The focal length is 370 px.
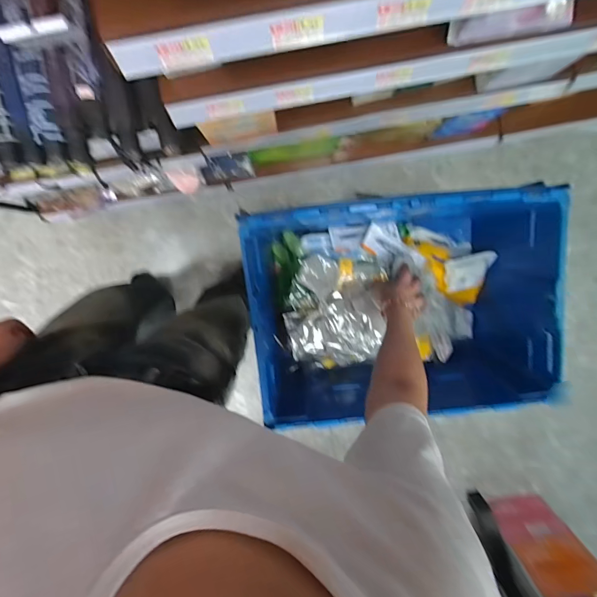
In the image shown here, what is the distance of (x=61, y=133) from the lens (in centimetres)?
68.0

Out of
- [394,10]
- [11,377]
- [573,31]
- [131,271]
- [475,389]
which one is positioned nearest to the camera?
[394,10]

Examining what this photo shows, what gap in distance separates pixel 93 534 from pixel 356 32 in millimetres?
556

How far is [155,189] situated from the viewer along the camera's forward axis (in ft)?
3.791

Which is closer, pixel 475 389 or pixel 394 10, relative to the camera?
pixel 394 10

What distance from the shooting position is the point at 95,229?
1306 mm

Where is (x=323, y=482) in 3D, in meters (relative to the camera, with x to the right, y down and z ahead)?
(0.018, 0.133, 0.265)

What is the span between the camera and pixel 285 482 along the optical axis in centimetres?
25.8

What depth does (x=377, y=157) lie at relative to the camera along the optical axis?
1.165 m

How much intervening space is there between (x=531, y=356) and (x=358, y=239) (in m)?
0.453

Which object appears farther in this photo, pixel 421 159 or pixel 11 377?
pixel 421 159

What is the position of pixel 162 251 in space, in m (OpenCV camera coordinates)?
(-0.510, -0.177, 1.370)

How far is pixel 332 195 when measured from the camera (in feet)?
4.311

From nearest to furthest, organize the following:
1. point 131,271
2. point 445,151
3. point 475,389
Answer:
1. point 475,389
2. point 445,151
3. point 131,271

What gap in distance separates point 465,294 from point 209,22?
783 millimetres

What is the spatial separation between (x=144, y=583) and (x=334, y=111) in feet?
2.987

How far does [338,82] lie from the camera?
24.21 inches

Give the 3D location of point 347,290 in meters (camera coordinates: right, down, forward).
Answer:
(0.101, -0.017, 0.754)

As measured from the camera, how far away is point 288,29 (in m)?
0.438

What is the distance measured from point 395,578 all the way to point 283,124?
35.59 inches

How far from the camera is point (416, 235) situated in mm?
879

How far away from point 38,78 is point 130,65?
1.168ft

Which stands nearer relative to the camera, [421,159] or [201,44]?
[201,44]
